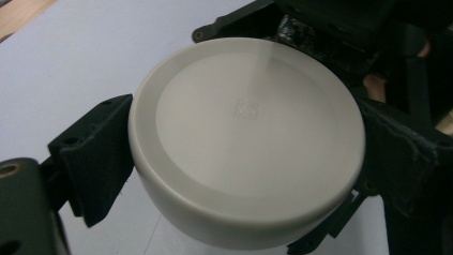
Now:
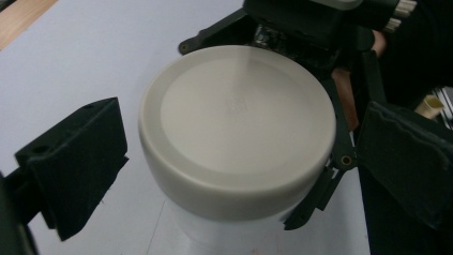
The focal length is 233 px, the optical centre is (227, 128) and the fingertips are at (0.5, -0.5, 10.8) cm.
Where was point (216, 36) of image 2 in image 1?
[235, 26]
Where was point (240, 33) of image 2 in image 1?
[262, 25]
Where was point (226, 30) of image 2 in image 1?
[247, 20]
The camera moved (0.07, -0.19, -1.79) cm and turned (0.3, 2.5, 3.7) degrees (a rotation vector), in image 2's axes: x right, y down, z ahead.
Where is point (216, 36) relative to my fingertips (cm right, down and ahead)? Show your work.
Same point in image 1: (235, 26)
Lens distortion: small, but the parallax is too slight for a reliable depth
Estimated depth ≈ 16.2 cm
Right of the camera = (x − centre x) × depth / focal length = (216 − 227) × 16.2 / 233 = -0.8 cm
Down from the camera = (y − centre y) × depth / focal length = (36 − 128) × 16.2 / 233 = -6.4 cm
Offset = (right, down, depth) − fingertips = (-0.8, -6.4, 16.2) − (0.5, -0.5, 10.8) = (-1.3, -5.9, 5.4) cm
Between the fingers? no
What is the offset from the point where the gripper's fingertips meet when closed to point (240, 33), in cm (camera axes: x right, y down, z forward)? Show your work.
Same point in image 1: (262, 25)
Lens distortion: small
With the camera's turn undone = (262, 25) rotated by (-0.3, -2.5, -3.7) degrees = (245, 25)
Disparity in y = 25 − 33 = -8 px, too small to triangulate
Estimated depth ≈ 16.3 cm
Right of the camera = (x − centre x) × depth / focal length = (240 − 227) × 16.3 / 233 = 0.9 cm
Down from the camera = (y − centre y) × depth / focal length = (33 − 128) × 16.3 / 233 = -6.6 cm
Offset = (right, down, depth) − fingertips = (0.9, -6.6, 16.3) − (0.5, -0.5, 10.8) = (0.4, -6.1, 5.5) cm
Between the fingers? no
